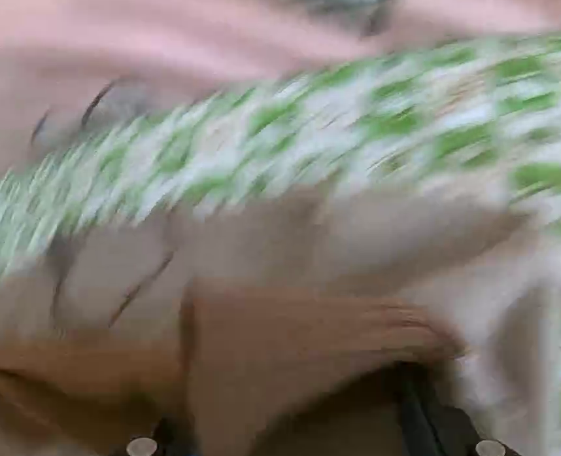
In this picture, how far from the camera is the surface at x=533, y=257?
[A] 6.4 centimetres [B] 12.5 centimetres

B

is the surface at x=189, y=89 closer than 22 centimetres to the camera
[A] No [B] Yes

A

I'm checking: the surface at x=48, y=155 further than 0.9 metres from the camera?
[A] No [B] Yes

A

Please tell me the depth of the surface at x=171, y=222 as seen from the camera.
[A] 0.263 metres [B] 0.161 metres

A

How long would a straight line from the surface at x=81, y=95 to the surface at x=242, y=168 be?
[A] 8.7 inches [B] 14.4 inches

A

